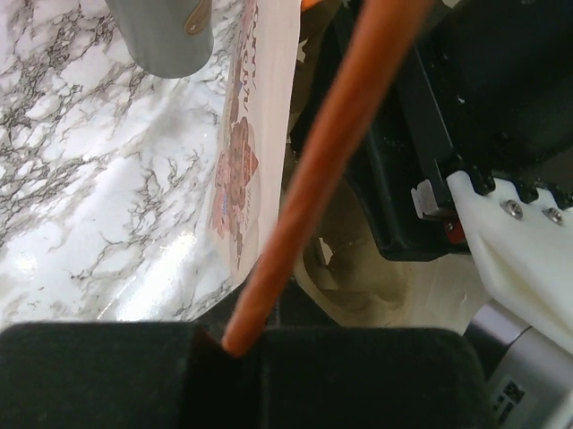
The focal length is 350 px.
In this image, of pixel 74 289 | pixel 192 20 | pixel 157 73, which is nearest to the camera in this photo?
pixel 192 20

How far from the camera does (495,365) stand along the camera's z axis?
75mm

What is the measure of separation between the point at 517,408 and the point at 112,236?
1.346 ft

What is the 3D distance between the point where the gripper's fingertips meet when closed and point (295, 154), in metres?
0.072

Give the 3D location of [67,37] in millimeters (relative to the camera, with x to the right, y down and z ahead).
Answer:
(-266, -218, 416)

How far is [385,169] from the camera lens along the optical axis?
0.107m

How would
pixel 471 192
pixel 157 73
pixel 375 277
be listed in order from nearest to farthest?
pixel 471 192, pixel 375 277, pixel 157 73

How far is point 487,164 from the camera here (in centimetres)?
9.0

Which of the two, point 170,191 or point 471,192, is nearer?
point 471,192

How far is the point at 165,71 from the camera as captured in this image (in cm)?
41.6

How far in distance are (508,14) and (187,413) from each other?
106mm

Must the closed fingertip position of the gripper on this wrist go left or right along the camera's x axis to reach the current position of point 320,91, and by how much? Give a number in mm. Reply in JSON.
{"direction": "right", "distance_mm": 21}

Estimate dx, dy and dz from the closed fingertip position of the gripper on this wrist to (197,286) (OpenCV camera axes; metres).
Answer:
(-0.100, 0.060, 0.257)

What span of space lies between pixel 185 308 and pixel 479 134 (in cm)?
37.4

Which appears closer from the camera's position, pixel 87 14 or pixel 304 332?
pixel 304 332

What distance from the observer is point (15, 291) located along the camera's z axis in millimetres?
375

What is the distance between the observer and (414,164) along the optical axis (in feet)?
0.368

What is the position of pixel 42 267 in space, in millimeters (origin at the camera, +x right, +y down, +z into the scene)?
(-271, 54, 382)

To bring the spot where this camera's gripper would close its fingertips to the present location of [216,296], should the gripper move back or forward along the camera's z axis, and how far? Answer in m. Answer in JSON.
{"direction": "forward", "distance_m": 0.259}

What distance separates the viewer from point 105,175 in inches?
15.92

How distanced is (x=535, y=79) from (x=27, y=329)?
108 mm

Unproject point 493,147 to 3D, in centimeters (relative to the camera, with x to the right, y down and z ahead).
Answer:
(5.5, -1.9, 9.3)

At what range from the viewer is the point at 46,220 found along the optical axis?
0.389 meters

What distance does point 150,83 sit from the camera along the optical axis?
426 millimetres

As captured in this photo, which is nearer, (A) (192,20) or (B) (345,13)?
(B) (345,13)

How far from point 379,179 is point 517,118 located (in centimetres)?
3.9
